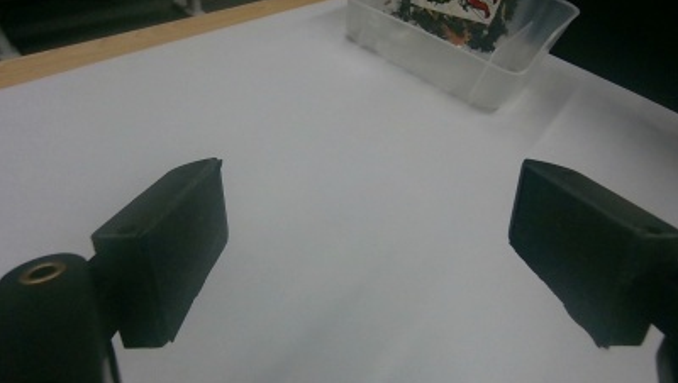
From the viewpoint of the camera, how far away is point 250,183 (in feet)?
0.91

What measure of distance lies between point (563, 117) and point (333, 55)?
0.28 metres

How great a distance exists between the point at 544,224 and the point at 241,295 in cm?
17.8

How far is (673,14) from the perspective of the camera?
46.5cm

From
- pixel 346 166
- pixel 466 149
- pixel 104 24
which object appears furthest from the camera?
pixel 104 24

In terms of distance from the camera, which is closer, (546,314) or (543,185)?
(543,185)

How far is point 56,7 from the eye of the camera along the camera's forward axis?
1.56 meters

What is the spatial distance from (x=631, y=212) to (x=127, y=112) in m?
0.34

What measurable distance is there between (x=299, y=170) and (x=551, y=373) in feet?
0.71

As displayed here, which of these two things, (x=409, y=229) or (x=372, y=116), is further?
(x=372, y=116)

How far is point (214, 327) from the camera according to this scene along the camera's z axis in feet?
0.67

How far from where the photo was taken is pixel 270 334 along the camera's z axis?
0.679 feet

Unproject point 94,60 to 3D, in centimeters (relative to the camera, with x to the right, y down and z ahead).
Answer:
(-24.5, -13.2, 36.7)

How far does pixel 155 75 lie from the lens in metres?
0.35

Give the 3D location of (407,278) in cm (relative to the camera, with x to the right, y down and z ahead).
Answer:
(4.6, 5.8, 24.5)

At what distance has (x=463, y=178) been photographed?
320 millimetres

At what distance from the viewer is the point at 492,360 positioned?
0.22 meters

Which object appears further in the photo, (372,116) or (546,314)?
(372,116)

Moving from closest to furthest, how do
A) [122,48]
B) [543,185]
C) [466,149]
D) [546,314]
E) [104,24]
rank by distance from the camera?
[543,185] → [546,314] → [466,149] → [122,48] → [104,24]

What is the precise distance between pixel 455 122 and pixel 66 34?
1.69 metres

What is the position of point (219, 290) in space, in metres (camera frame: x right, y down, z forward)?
(-0.071, 0.059, 0.220)

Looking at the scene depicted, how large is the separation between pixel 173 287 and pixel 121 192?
0.709ft

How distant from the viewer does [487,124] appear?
1.259ft
